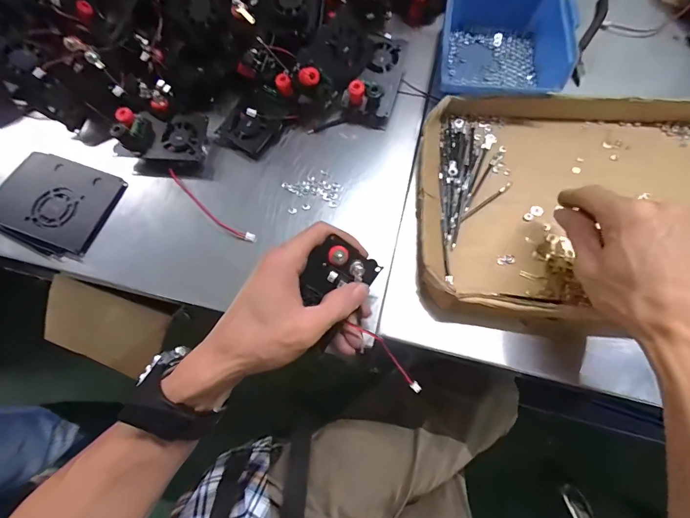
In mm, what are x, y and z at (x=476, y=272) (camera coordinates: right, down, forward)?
(123, 13, 334)

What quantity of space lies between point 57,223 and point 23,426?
1.412ft

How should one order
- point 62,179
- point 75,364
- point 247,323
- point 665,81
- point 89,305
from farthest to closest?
point 75,364
point 89,305
point 665,81
point 62,179
point 247,323

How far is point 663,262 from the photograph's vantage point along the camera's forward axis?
0.224m

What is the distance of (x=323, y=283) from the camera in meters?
0.283

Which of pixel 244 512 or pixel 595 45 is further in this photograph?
pixel 595 45

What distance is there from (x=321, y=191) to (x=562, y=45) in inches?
11.03

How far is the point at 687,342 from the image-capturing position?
21.2 centimetres

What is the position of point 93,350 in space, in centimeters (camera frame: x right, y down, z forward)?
(-69.0, 25.1, 97.8)

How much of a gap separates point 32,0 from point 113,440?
433 millimetres

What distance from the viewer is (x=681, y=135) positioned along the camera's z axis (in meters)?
0.375

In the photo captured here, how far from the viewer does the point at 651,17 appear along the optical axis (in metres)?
0.529

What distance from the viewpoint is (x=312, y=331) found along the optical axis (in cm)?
25.7

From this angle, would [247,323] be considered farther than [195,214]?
No

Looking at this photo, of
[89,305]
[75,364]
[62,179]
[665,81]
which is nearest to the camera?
[62,179]

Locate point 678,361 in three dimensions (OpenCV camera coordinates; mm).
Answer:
(200, 61, 214)

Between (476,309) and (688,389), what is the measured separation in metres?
0.137

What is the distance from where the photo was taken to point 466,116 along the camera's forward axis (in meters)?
0.388

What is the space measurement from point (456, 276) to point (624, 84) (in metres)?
0.362

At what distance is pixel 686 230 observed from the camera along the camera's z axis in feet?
0.746

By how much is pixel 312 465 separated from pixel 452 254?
289 millimetres

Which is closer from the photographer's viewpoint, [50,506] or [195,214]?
[50,506]

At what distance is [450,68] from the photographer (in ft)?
1.347
